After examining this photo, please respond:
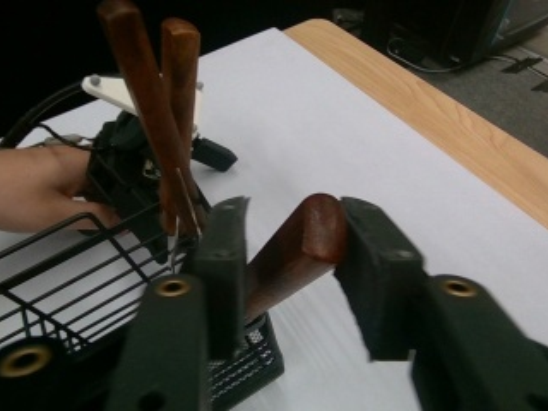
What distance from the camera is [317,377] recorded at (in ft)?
0.822

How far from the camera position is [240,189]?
35.4 centimetres

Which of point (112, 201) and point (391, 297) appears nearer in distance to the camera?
point (391, 297)

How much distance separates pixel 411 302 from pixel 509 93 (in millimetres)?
1633

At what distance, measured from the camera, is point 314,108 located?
412 millimetres

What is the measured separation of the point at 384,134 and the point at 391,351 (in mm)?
333

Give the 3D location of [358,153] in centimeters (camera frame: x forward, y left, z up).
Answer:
(36.8, -8.3, 5.1)

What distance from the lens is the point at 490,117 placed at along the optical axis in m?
1.331

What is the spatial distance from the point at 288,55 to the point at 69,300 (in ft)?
1.226

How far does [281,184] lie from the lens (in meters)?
0.353

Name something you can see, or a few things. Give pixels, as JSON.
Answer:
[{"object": "wooden utensil handle", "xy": [290, 252]}]

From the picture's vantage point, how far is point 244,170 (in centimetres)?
36.7

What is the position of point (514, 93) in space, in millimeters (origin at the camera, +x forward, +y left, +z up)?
(1397, -892, 416)

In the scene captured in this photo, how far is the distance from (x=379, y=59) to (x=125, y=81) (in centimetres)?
44.2

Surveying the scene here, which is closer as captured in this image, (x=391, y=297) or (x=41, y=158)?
(x=391, y=297)

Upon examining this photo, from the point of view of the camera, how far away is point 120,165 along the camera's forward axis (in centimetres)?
24.8

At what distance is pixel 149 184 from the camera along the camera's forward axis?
0.261m

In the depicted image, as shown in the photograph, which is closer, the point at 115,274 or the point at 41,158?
the point at 41,158
